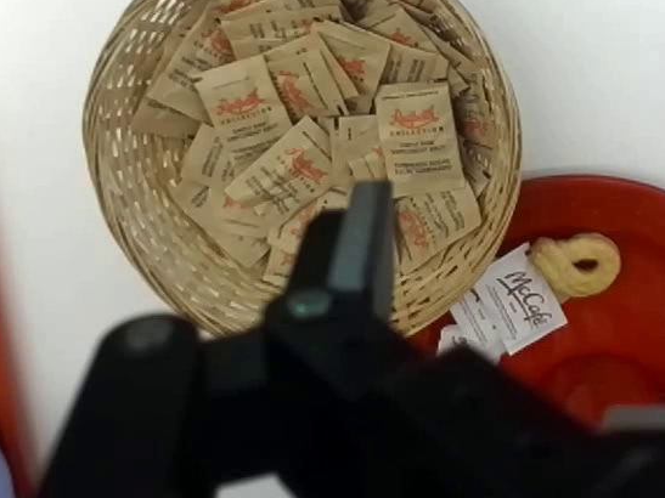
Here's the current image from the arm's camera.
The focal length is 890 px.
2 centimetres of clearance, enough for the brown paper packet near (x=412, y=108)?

No.

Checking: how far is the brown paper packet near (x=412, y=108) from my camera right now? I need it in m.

0.505 metres.

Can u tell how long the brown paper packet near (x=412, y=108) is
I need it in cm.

6.3 centimetres.

